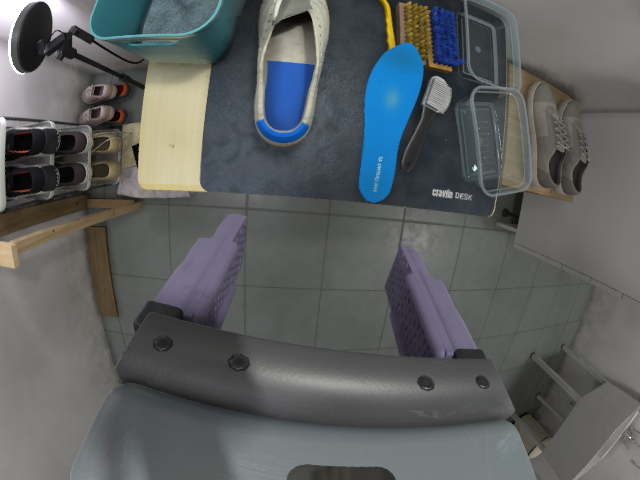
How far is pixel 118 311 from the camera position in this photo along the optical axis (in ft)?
3.56

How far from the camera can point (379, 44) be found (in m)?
0.37

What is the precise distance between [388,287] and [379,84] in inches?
13.53

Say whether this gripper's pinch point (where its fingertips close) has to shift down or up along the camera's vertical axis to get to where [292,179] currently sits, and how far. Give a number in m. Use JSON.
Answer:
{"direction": "up", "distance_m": 0.094}

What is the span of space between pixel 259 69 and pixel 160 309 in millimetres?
306

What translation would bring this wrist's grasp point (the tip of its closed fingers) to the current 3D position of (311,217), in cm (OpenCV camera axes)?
(-3.2, -9.2, 94.0)

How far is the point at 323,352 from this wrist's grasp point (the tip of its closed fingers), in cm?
9.1

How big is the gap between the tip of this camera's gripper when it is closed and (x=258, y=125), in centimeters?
23.5

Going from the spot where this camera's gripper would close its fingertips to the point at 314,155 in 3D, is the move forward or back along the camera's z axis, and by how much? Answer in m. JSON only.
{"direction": "forward", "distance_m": 0.253}

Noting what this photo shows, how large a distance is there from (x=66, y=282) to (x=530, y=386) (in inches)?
115.26

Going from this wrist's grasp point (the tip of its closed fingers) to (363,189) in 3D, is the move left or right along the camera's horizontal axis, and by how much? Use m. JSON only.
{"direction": "right", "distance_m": 0.064}

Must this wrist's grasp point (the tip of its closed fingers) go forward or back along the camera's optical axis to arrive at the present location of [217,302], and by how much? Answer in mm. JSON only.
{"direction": "back", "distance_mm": 45}

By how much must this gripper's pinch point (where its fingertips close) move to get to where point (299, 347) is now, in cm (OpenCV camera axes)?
(-0.5, 1.8, -8.9)

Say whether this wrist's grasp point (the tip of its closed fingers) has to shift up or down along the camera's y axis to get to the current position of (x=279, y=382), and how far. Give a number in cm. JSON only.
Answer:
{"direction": "down", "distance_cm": 2.2}

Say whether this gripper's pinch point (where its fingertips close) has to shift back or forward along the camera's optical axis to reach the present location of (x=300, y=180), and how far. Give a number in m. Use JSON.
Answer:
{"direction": "forward", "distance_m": 0.260}

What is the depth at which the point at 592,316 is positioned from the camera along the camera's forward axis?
4.807 feet

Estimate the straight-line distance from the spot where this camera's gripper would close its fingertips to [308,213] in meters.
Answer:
0.94

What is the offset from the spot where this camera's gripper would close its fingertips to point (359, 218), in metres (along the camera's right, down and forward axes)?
(0.153, -0.090, 0.966)

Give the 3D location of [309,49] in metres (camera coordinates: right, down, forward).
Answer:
(-0.015, -0.268, 0.351)

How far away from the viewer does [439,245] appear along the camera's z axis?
1199 mm
